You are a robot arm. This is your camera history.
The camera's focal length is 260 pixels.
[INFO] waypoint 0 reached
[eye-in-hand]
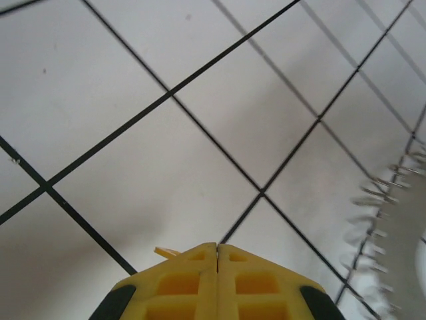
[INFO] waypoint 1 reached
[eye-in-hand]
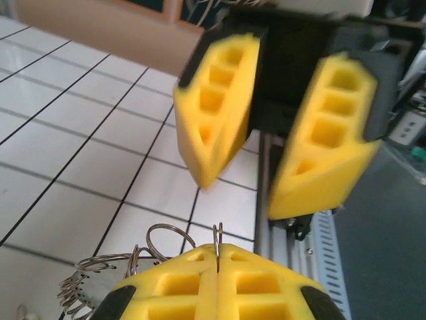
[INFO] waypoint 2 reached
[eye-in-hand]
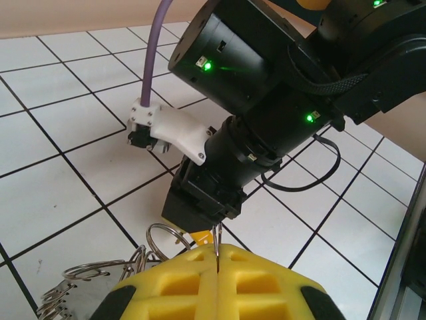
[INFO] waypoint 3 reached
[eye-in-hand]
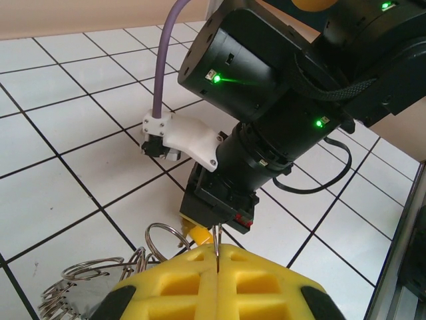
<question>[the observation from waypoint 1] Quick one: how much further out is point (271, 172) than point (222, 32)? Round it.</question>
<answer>It's 38 cm deeper.</answer>
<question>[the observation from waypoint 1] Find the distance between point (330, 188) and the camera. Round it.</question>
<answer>Close to 9 cm.</answer>
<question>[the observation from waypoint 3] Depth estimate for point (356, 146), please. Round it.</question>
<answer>Roughly 56 cm from the viewpoint.</answer>
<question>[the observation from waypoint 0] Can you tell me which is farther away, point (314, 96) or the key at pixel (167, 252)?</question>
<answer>Point (314, 96) is more distant.</answer>
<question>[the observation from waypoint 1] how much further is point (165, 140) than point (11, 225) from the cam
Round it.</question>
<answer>Roughly 18 cm.</answer>
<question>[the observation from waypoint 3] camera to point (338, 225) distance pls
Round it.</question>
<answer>Estimated at 39 cm.</answer>
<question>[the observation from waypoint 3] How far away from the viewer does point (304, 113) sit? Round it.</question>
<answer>I'd say 18 cm.</answer>
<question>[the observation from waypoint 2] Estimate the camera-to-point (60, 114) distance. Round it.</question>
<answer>Estimated at 39 cm.</answer>
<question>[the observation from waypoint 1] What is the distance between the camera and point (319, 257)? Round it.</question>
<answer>40 cm, roughly.</answer>
